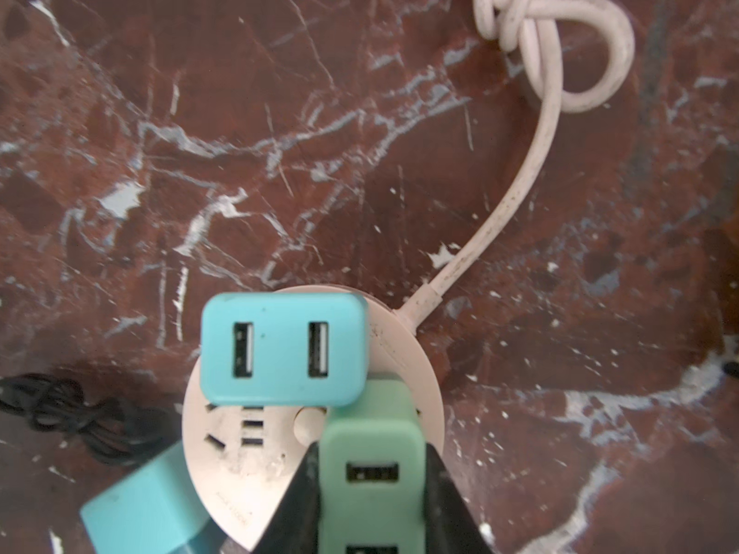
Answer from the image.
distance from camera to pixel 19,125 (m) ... 0.154
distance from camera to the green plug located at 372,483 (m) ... 0.074
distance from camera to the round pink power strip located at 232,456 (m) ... 0.119
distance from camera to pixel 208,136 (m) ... 0.152
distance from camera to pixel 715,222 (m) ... 0.148
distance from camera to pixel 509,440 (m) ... 0.146
